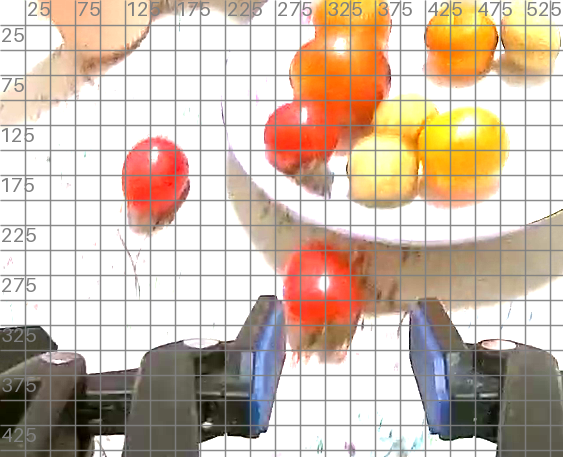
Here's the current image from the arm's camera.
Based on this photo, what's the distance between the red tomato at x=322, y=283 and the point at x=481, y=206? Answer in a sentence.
distance from the red tomato at x=322, y=283 to the point at x=481, y=206 is roughly 6.3 centimetres
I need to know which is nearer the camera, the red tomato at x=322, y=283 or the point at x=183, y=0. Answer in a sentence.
Comparing the red tomato at x=322, y=283 with the point at x=183, y=0, the nearer to the camera is the red tomato at x=322, y=283.
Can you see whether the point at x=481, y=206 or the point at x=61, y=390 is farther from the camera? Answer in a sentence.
Comparing how far the point at x=481, y=206 and the point at x=61, y=390 are from the camera, the farther is the point at x=481, y=206.
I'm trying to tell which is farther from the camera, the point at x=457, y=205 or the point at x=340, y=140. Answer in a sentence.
Between the point at x=457, y=205 and the point at x=340, y=140, the one lying at greater depth is the point at x=340, y=140.
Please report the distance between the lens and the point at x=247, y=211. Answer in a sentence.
Seen from the camera, the point at x=247, y=211 lies at a depth of 27.0 centimetres.
